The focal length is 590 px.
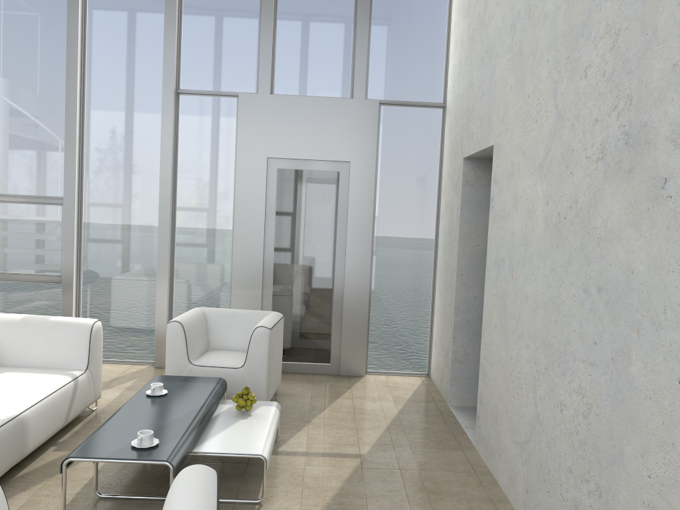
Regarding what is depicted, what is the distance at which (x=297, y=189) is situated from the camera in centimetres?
573

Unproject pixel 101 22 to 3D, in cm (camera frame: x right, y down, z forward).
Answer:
(-230, -224, 568)

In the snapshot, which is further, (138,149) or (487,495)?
(138,149)

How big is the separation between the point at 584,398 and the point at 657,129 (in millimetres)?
1122

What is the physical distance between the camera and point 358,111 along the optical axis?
567 cm

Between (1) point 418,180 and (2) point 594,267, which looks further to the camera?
(1) point 418,180

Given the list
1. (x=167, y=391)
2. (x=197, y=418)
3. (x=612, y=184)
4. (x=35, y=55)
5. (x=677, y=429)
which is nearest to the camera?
(x=677, y=429)

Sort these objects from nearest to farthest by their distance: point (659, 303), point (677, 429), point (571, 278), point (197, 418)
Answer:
point (677, 429) < point (659, 303) < point (571, 278) < point (197, 418)

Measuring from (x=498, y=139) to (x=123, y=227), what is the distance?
147 inches

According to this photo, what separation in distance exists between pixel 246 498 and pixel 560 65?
110 inches

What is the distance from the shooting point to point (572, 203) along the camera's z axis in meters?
2.66

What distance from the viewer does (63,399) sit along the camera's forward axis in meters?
3.85

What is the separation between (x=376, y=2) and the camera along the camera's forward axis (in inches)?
225

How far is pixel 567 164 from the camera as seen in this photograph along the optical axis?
2741 mm

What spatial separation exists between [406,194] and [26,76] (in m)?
3.86

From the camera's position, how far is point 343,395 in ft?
17.0

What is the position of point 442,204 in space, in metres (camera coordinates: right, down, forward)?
(0.99, -0.49, 5.71)

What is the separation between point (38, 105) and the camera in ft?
18.7

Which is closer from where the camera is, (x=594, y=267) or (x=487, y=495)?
(x=594, y=267)

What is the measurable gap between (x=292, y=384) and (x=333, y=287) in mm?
1024

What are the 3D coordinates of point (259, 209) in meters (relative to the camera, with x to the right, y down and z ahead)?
(-0.78, -0.44, 5.71)

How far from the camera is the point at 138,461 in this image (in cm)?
274

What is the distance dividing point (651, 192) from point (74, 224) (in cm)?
516
